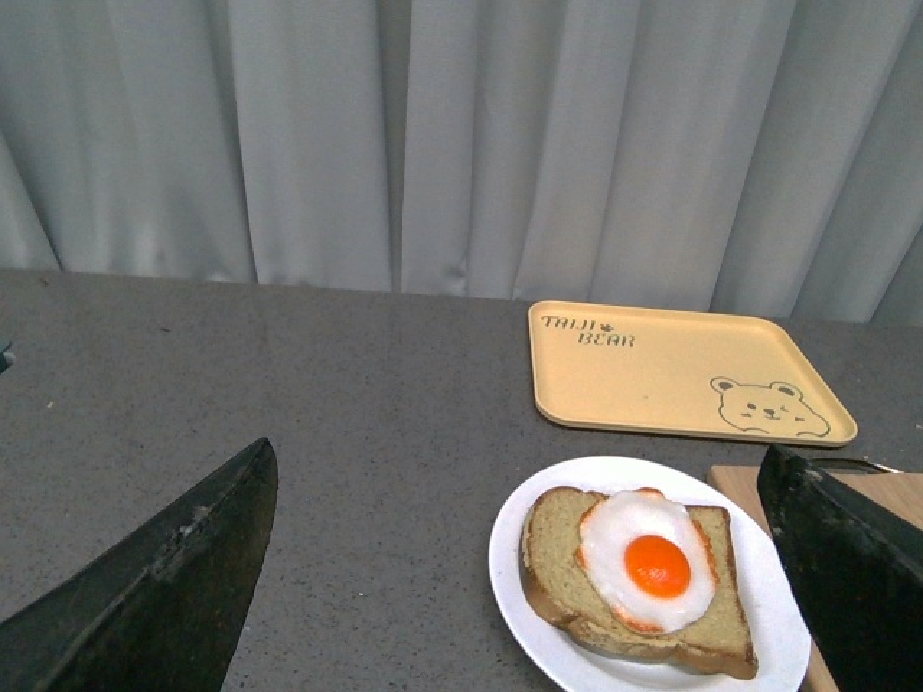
Does the end effector need a leftward or rightward shift to align with the plate at x=603, y=669?

Right, no doubt.

Forward distance along the approach axis, fingertips to the plate at x=603, y=669? [centimetres]

About 12.2 centimetres, forward only.

Before grasping, in my camera's picture, do I need to go up or down to point straight at the plate at x=603, y=669?

It's down.

